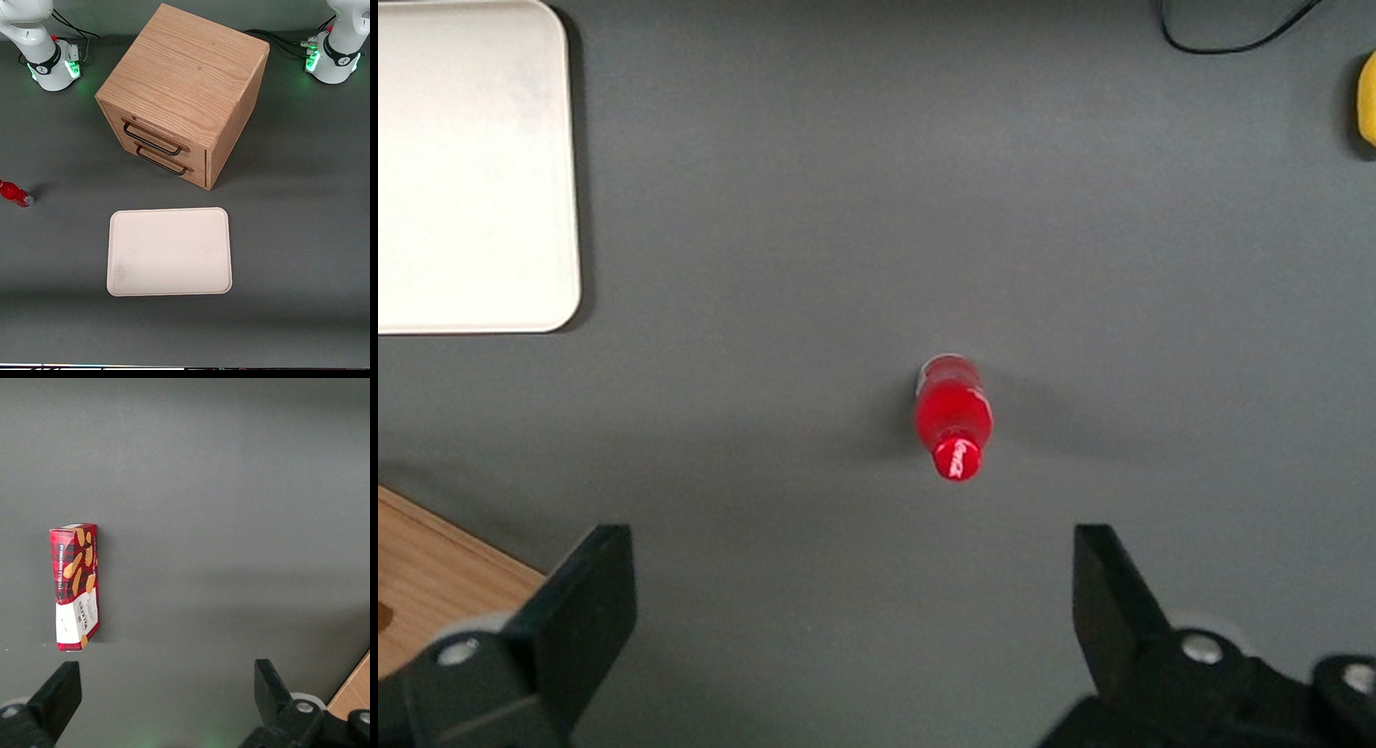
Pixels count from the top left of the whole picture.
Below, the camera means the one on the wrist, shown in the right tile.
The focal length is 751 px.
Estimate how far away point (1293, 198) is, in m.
0.592
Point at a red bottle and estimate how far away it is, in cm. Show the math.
Position in the image: (955, 424)
Endpoints: (914, 417), (992, 417)
Size in the image = 992 - 914 = 78 px
True size ≈ 5.1 cm
Depth = focal length × true size / size in the image = 751 × 5.1 / 78 = 49.1 cm
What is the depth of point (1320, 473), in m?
0.612
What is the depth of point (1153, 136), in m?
0.591
